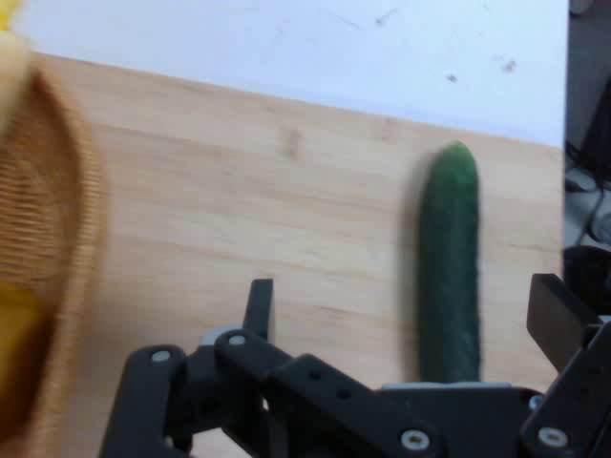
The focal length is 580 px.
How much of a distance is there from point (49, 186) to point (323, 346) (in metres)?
0.20

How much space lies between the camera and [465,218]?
36.3 cm

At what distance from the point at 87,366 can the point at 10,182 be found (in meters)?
0.12

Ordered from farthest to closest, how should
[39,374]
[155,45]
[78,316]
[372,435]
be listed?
[155,45] > [39,374] > [78,316] > [372,435]

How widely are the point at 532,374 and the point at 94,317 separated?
0.27 meters

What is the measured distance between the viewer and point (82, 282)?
0.28 metres

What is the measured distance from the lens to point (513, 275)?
386 millimetres

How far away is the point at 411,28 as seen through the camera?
0.45 meters

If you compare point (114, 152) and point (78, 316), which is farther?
point (114, 152)

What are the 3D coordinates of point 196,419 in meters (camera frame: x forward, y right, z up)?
(0.134, -0.025, -0.044)

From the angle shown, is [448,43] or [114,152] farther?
[448,43]

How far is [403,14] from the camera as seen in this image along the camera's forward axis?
0.45 meters

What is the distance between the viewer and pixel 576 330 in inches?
5.91

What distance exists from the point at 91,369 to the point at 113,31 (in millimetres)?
237

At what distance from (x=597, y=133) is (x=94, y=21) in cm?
104.3

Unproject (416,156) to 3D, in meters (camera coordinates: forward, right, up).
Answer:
(0.408, 0.078, 0.051)

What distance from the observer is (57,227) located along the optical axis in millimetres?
358

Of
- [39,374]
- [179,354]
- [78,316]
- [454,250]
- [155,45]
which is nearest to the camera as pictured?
[179,354]

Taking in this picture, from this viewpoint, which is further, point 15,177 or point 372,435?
point 15,177

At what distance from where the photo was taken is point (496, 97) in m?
0.43

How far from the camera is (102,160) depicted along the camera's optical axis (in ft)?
1.26

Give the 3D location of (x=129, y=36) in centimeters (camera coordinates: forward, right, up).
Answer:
(41.8, -12.7, 13.8)

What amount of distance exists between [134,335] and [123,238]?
0.206ft
